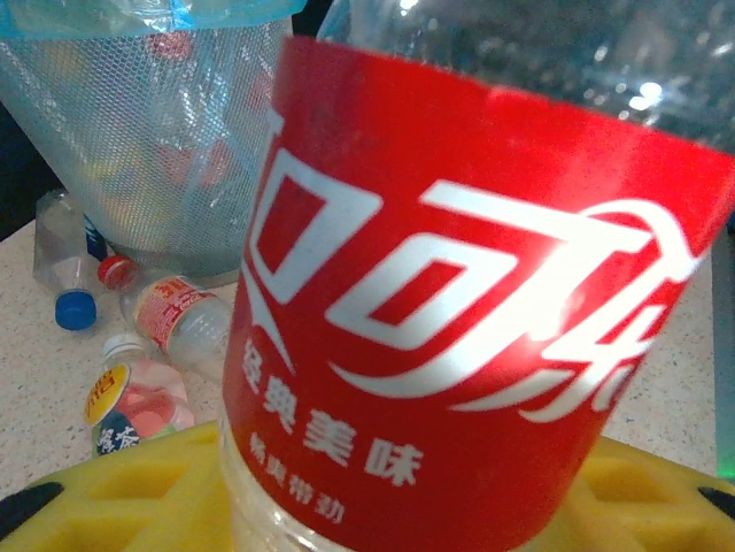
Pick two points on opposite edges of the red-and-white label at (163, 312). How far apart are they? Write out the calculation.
Real size ≈ 5.3 cm
Edges: (145, 334), (188, 282)
Size in the image = √((188 − 145)² + (334 − 282)²) = 67 px
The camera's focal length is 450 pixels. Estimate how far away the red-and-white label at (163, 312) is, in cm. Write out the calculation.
Depth = focal length × real size ÷ size in the image = 450 × 5.3 ÷ 67 = 35.6 cm
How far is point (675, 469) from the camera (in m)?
0.066
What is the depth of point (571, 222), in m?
0.042
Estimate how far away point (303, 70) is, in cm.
5.0
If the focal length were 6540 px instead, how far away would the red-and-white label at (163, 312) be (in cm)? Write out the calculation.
Depth = focal length × real size ÷ size in the image = 6540 × 5.3 ÷ 67 = 517.3 cm
